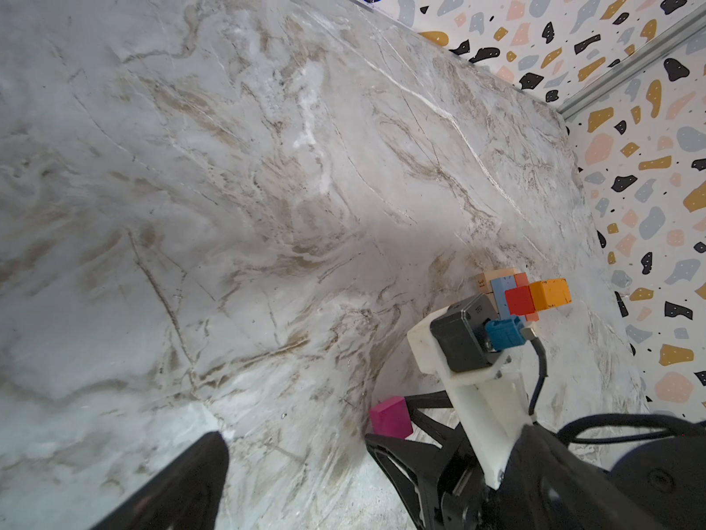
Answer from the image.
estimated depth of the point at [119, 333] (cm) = 19.3
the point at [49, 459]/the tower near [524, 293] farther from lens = tower near [524, 293]
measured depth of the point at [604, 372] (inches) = 18.9
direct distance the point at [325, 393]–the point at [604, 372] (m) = 0.522
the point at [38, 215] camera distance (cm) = 19.1
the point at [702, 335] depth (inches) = 20.5
